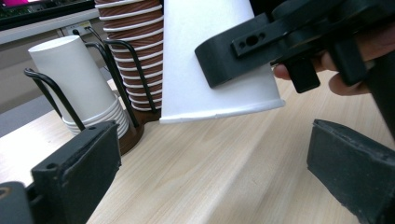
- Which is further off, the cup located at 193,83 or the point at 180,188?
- The point at 180,188
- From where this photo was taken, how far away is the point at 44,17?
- Roughly 86.8 cm
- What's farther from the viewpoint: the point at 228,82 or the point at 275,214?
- The point at 275,214
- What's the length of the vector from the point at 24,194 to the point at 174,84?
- Roughly 8.1 cm
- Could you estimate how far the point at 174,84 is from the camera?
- Roughly 11.6 cm
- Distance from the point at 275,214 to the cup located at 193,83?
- Roughly 14.5 cm
